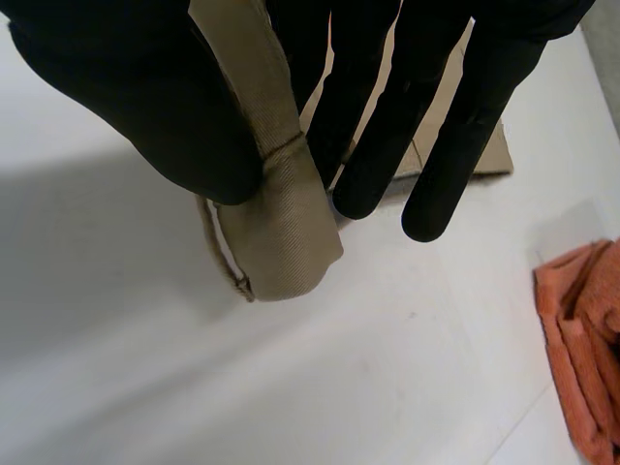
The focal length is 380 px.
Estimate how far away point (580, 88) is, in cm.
57.3
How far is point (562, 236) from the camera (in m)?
0.436
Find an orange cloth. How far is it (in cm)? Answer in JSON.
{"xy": [577, 286], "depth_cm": 39.8}
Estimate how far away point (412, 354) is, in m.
0.275
